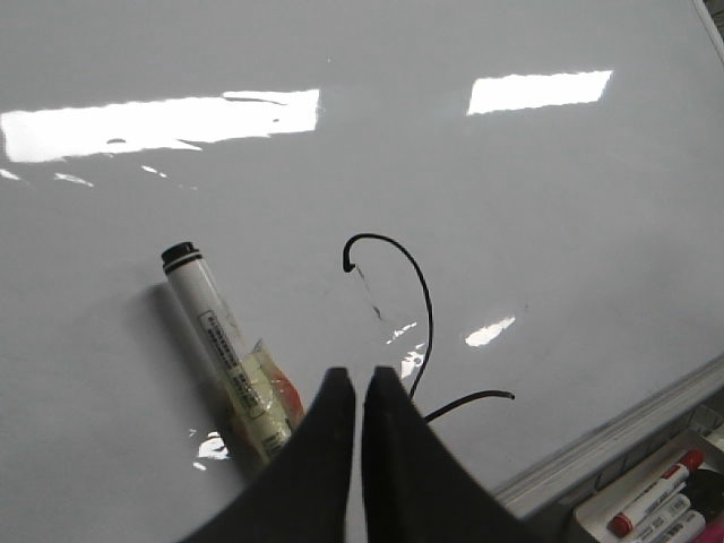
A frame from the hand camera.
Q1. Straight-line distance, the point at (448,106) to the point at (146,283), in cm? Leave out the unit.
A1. 20.9

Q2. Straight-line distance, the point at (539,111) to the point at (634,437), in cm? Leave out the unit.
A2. 21.7

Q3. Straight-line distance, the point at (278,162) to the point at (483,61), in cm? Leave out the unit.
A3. 17.8

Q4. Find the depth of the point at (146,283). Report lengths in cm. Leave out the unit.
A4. 22.4

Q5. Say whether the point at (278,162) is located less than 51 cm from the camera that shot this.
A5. yes

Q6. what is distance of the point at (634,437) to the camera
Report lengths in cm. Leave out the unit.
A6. 33.5

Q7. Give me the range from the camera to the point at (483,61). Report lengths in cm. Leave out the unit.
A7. 37.3

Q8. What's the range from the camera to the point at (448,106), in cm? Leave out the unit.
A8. 34.3

